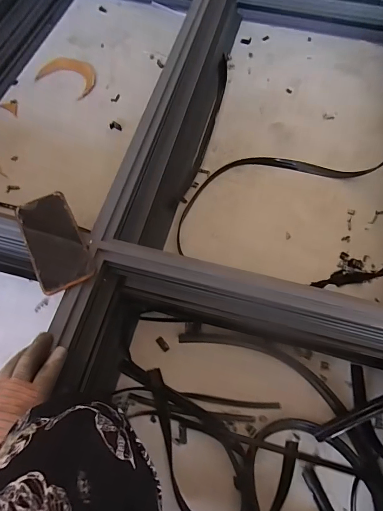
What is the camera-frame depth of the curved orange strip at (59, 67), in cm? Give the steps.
Edges: (41, 67), (93, 89)
Real size parallel to the image plane ≈ 16.3 cm
Size in the image = sqrt((93 - 41)^2 + (89 - 67)^2) = 56 px
Focal length ≈ 340 px
Distance = focal length * real size / size in the image = 340 * 16.3 / 56 = 99.0 cm
